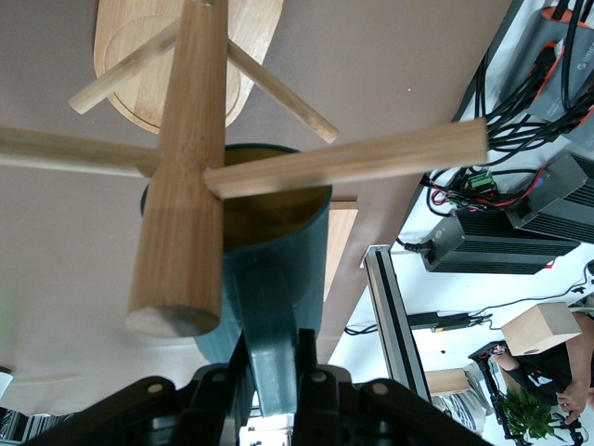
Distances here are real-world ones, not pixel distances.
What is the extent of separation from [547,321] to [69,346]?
1277 millimetres

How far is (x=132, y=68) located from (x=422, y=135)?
0.593 feet

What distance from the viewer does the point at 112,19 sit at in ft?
0.939

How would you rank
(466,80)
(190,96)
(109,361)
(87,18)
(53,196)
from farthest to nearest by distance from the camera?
(109,361)
(53,196)
(466,80)
(87,18)
(190,96)

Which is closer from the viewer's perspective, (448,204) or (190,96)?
(190,96)

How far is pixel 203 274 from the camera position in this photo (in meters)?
0.094

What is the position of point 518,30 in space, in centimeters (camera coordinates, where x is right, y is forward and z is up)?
(21.2, 34.6, 19.1)

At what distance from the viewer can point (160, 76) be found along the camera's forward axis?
33.1cm

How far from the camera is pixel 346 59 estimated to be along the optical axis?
0.347m

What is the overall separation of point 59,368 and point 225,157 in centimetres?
117.1

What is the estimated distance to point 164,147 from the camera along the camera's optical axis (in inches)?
4.65

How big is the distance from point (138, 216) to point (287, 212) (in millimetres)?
432

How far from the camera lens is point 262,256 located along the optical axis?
0.433 feet

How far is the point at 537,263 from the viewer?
66.7 cm

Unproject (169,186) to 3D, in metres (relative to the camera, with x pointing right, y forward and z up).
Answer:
(-0.039, 0.107, 0.012)

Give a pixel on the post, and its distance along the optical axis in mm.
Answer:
(185,176), 110 mm

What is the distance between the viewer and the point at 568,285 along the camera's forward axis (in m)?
0.935

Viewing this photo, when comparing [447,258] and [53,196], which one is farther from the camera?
[447,258]
